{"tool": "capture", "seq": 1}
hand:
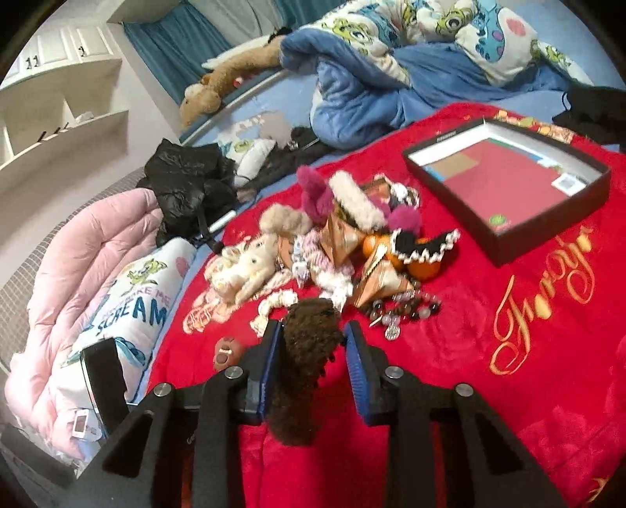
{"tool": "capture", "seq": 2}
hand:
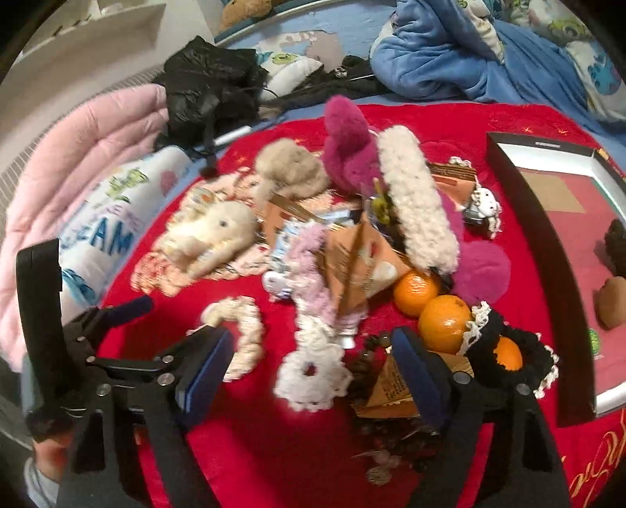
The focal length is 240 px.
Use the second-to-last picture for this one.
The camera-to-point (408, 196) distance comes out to 30.5 cm.
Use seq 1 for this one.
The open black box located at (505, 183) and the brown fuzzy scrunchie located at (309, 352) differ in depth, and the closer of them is the brown fuzzy scrunchie.
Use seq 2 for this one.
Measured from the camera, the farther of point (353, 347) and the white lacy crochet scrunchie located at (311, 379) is point (353, 347).
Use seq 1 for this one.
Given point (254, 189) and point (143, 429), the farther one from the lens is point (254, 189).
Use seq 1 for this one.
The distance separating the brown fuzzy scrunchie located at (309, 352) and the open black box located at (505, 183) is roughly 31.6 cm.
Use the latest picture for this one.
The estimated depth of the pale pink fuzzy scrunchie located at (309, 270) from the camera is 13.5 cm.
